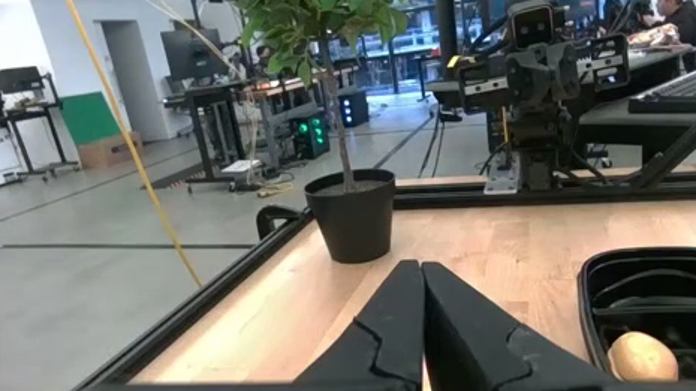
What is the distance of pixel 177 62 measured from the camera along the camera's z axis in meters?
5.00

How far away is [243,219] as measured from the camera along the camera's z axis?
377.9cm

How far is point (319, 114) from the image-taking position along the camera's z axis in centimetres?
571.7

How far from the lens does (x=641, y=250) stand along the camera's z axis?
0.42 meters

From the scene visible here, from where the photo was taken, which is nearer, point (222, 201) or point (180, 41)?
point (222, 201)

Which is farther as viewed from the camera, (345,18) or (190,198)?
(190,198)

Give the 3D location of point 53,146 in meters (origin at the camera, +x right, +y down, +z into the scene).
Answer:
(-3.717, -0.625, 6.349)

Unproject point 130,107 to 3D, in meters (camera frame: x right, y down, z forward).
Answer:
(-2.847, -1.165, 6.575)

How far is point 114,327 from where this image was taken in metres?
2.42

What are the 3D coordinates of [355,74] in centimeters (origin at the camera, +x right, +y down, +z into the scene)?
(9.9, -141.7, 568.7)

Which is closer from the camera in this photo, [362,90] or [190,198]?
[190,198]

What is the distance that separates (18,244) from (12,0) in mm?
3700

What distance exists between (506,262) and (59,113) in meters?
7.00

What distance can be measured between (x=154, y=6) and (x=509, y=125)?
6.62m

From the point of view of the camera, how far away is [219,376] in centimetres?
43.6

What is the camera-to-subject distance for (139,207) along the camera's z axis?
15.058 ft

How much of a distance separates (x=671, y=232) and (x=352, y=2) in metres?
0.46

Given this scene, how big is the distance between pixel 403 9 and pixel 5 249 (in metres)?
4.45

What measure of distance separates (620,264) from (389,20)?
1.210 ft

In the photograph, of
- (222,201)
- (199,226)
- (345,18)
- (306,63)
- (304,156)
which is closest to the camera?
(345,18)

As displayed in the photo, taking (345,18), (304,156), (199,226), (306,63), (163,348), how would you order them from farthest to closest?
1. (304,156)
2. (199,226)
3. (306,63)
4. (345,18)
5. (163,348)

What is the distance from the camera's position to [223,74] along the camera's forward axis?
5172 mm

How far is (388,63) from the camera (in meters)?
5.66
